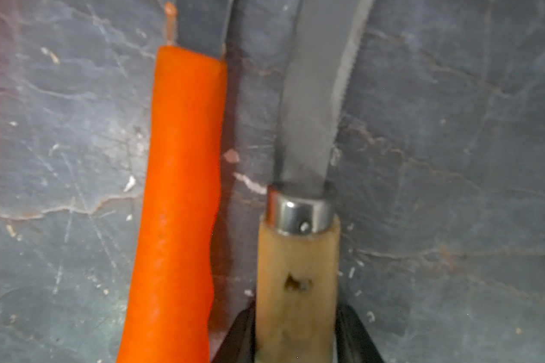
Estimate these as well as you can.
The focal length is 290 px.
Measuring horizontal pixel position from the image's left edge, is the orange handle at column 163, row 353 farther from that edge than the wooden handle at column 297, row 265?
no

If I crop a thin strip at a time from the right side, which of the wooden handle at column 297, row 265 or the orange handle at column 163, row 353 stays in the picture longer?
the orange handle

